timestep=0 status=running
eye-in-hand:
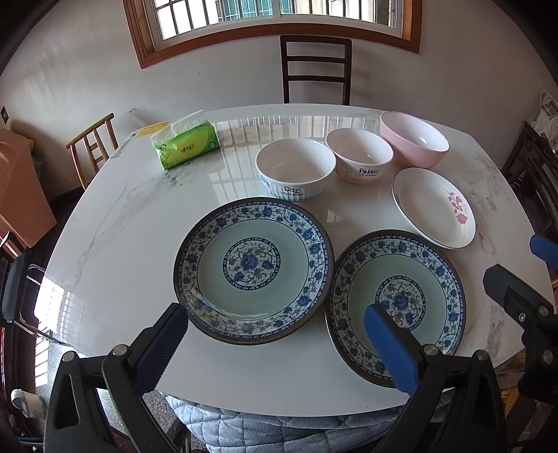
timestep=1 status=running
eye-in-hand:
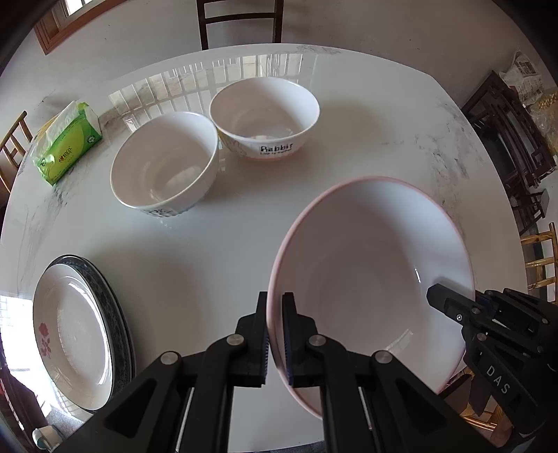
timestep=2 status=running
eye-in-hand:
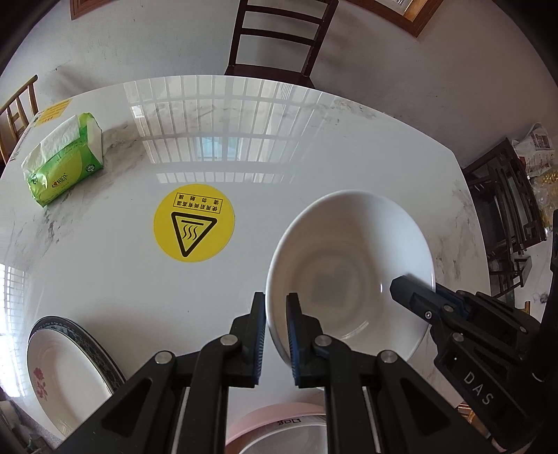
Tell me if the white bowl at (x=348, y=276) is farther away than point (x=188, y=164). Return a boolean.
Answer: false
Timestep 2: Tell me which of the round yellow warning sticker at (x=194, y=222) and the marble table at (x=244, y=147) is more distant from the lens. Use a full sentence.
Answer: Comparing the round yellow warning sticker at (x=194, y=222) with the marble table at (x=244, y=147), the object at greater depth is the marble table.
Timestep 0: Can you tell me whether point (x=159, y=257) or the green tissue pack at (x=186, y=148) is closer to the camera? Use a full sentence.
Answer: Between point (x=159, y=257) and the green tissue pack at (x=186, y=148), the lens is nearest to point (x=159, y=257).
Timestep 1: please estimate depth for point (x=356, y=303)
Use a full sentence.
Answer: The estimated depth of point (x=356, y=303) from the camera is 16.0 cm.
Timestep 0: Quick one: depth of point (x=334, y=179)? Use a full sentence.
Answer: Point (x=334, y=179) sits 35.0 cm from the camera.
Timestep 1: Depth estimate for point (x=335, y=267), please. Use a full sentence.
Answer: The z-distance from the camera to point (x=335, y=267) is 15.3 cm.
